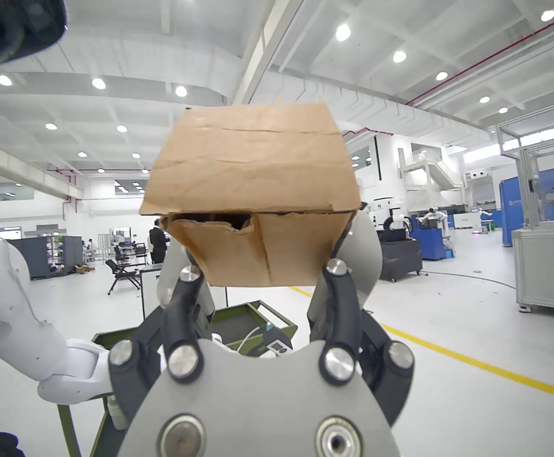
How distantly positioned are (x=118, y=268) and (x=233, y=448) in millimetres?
5936

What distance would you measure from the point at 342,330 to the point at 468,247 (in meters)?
7.07

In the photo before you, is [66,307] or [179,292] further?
[66,307]

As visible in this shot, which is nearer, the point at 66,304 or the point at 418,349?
the point at 418,349

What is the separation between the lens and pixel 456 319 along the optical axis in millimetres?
2009

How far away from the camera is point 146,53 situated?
12.157 ft

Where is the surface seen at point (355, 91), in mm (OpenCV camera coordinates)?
(2279, -3245, 4876)

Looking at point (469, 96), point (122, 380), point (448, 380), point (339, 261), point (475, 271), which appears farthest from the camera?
point (469, 96)

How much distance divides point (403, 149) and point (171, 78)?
24.361ft

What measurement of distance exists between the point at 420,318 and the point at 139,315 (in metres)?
3.62

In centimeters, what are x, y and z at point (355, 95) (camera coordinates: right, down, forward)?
(227.5, -315.5, 487.7)

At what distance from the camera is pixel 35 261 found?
527.0 cm

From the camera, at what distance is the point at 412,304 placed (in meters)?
2.53

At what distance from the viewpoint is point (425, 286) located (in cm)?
301.9

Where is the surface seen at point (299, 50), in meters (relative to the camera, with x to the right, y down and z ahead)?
(0.706, -3.365, 3.828)

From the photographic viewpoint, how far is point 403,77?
464.3 centimetres

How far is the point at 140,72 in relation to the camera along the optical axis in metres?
4.09

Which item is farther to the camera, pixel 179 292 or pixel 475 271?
pixel 475 271

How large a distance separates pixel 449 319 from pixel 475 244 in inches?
183.71

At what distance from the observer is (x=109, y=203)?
7.34 metres

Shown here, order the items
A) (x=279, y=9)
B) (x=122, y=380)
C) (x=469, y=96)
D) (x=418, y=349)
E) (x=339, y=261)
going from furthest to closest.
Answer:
(x=469, y=96)
(x=279, y=9)
(x=418, y=349)
(x=339, y=261)
(x=122, y=380)

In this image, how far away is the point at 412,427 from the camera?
3.342ft

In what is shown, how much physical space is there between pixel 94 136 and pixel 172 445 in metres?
8.12
